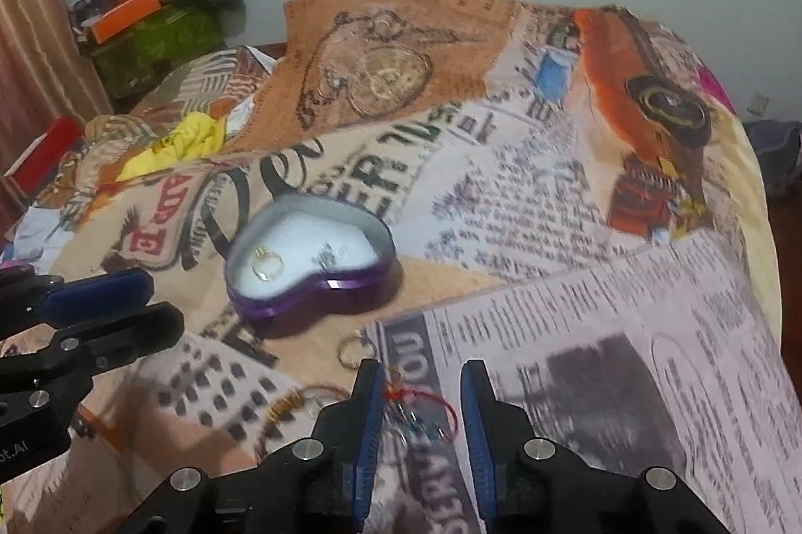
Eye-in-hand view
1. Verify: width of the purple heart-shaped box > 0.2 meters?
no
2. So how far away from us is the bed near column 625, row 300 in this picture in meters? Digits only.
0.22
